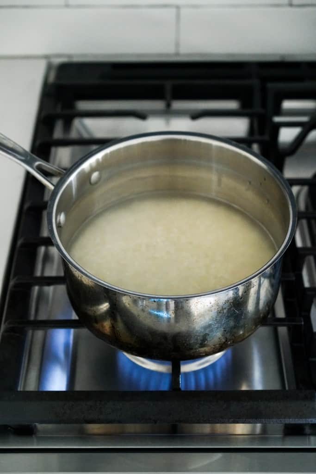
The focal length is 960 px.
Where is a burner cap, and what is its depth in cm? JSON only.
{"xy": [167, 364], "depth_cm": 81.4}
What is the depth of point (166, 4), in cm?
108.6
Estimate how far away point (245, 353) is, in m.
0.845
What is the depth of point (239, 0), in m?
1.082
